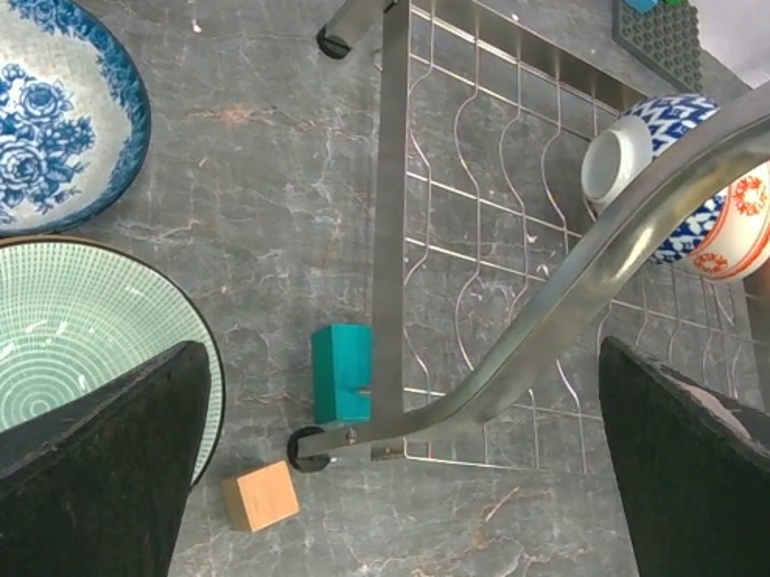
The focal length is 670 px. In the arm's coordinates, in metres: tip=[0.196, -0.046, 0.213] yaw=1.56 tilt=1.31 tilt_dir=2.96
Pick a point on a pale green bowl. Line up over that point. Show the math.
Pale green bowl: pixel (21, 347)
Where the gripper would land: (156, 449)
Offset right in the picture ≈ -0.064 m
Offset up in the picture ≈ 0.031 m
Picture right, in the arm's axes = (cos(yaw), sin(yaw)) = (cos(1.56), sin(1.56)) = (0.011, 1.000)
Picture up, in the arm's axes = (-sin(yaw), cos(yaw)) = (-1.000, 0.011)
Move = offset right · picture right + offset up · picture up = -0.064 · (0.011, 1.000) + 0.031 · (-1.000, 0.011) = (-0.032, -0.064) m
Target = tip + move = (0.196, -0.046) + (-0.032, -0.064) = (0.164, -0.110) m
Distance to move = √((-0.032)² + (-0.064)²) = 0.072 m
Already lined up (within 0.02 m)? 0.072 ≥ 0.02, so no
